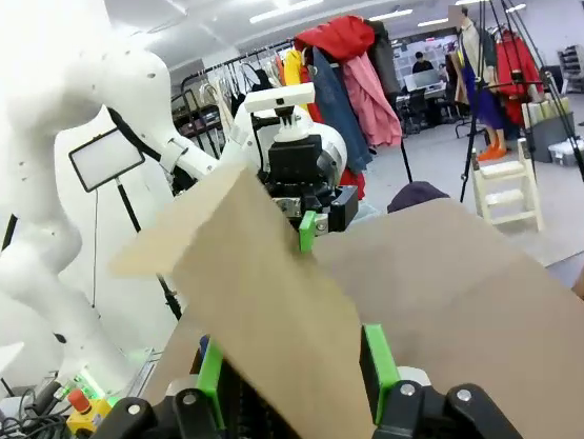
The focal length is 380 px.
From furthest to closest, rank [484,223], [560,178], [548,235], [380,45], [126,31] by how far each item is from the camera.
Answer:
[126,31], [560,178], [548,235], [380,45], [484,223]

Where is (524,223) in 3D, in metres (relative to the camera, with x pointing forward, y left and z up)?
(2.255, -1.579, -0.013)

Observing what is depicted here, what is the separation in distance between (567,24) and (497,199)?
14.102ft

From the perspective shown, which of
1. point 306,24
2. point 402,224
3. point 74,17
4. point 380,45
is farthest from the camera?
point 306,24

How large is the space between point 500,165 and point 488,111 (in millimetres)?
1598

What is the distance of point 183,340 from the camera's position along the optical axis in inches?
23.71

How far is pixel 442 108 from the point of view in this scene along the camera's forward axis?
5.62 metres

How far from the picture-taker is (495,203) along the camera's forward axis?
7.506ft

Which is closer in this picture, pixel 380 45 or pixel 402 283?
pixel 402 283

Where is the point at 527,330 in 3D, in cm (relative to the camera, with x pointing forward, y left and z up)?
(35.2, -26.1, -11.9)

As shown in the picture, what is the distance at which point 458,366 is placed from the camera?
0.35 meters

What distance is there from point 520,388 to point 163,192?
5.999 feet

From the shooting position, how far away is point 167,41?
4296mm

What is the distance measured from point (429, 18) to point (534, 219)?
4.63 metres

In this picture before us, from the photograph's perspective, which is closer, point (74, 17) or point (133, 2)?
point (74, 17)

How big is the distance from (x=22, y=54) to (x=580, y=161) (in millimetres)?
2758

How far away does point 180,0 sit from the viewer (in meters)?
3.18

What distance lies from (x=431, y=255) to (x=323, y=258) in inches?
8.59

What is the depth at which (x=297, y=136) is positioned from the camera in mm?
423

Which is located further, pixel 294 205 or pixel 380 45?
pixel 380 45

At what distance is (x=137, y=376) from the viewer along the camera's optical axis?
2.518 feet

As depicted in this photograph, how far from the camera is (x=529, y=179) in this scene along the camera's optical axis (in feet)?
6.81

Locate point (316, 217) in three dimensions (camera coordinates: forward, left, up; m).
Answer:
(0.339, -0.022, 0.002)
